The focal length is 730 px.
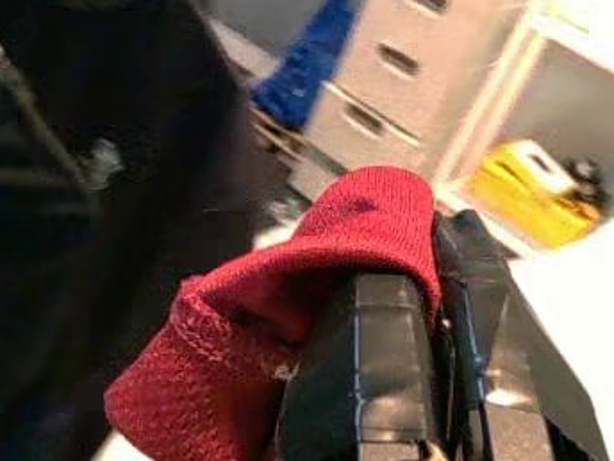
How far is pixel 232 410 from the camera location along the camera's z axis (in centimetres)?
8.9

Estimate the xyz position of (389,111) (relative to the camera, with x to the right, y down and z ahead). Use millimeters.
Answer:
(173, -247, 1481)

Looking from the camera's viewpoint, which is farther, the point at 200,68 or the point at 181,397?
the point at 200,68

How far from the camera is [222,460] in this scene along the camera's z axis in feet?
0.302

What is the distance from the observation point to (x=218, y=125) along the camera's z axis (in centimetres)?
44.1

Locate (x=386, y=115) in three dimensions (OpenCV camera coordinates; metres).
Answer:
(0.166, -0.241, 1.488)

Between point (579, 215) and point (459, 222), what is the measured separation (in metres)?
1.453

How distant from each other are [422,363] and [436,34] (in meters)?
1.391

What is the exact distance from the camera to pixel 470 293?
7.9 cm

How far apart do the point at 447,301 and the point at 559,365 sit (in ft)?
0.045

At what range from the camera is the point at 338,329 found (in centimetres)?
7.3

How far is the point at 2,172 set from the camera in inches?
14.18

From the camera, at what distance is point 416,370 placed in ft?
0.223

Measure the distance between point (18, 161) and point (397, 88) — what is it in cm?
117.6

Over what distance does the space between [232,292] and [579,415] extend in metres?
0.038

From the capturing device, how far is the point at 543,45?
4.812 feet

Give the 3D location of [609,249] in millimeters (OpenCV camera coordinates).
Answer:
(428, 26, 1015)

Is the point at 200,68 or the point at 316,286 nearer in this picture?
the point at 316,286

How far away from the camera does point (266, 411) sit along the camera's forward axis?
0.091 meters
